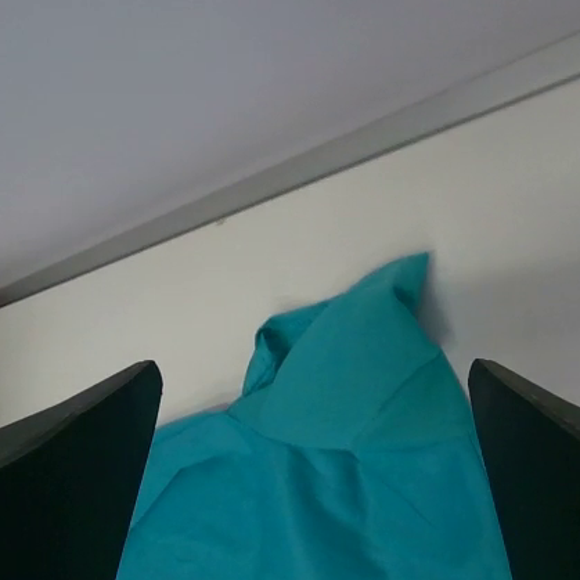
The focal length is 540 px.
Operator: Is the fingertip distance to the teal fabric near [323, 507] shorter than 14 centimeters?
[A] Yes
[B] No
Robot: B
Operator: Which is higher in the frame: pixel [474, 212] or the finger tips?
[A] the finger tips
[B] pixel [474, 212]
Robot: B
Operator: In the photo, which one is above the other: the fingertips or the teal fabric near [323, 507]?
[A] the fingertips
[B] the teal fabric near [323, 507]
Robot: A
